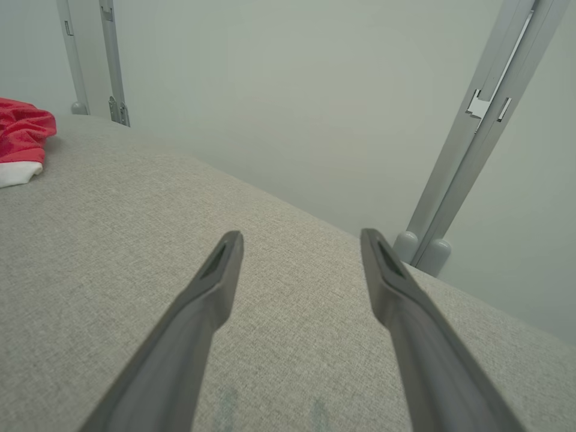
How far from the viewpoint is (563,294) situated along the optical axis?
0.455m

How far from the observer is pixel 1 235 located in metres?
0.228

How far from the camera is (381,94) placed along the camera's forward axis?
1.613 ft

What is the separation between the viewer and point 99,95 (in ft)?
2.964

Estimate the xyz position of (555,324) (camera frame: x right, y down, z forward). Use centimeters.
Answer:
(45.0, 18.3, 47.8)

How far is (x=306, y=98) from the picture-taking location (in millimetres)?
572

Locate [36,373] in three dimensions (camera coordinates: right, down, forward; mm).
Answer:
(-131, 82, 150)

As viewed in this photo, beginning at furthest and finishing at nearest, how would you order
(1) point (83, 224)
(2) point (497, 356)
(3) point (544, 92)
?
(3) point (544, 92) → (1) point (83, 224) → (2) point (497, 356)

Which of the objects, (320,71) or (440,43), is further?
(320,71)

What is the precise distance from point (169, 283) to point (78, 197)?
15.4 cm

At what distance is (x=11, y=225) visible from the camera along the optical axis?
0.240 m

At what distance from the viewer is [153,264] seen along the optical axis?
224mm

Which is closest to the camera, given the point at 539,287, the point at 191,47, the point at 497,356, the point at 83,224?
the point at 497,356

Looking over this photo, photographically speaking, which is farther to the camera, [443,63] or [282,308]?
[443,63]

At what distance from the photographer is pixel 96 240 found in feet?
0.775

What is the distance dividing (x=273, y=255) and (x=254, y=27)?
524 millimetres

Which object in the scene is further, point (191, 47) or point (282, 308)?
point (191, 47)

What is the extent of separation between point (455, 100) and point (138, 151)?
46.1 cm

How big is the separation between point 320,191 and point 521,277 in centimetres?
38.7

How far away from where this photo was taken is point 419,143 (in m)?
0.488

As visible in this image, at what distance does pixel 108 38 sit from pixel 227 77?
471 millimetres

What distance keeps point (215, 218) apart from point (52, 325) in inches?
5.89

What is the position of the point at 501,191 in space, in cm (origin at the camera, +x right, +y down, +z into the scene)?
(33.6, -3.8, 45.7)
